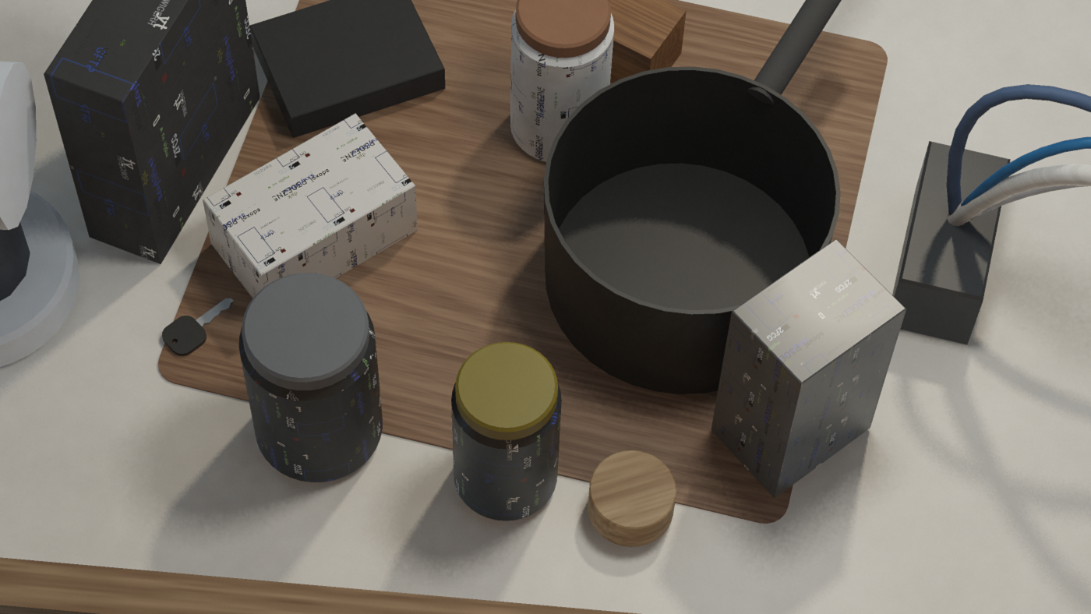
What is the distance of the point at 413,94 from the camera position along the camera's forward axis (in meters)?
1.725

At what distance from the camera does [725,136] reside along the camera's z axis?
5.459 feet

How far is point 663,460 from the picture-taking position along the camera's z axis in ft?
5.188

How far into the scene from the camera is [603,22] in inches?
62.62

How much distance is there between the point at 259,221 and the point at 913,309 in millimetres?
458

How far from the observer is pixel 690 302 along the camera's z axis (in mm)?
1641

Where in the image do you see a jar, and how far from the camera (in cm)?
(506,431), 144.4 cm

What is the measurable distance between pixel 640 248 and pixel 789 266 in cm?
10.7

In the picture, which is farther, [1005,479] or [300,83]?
[300,83]

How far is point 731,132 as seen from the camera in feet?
5.439

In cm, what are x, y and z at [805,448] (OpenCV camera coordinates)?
(17.2, 9.4, 153.1)

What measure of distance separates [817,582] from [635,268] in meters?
0.267

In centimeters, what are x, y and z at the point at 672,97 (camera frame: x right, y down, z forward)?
(9.0, -14.8, 163.2)

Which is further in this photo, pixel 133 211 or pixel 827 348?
pixel 133 211

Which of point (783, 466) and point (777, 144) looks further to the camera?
point (777, 144)

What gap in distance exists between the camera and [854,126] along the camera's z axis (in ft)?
5.663

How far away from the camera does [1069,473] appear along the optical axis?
158.4 centimetres

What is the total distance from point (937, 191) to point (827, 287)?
19.9 cm
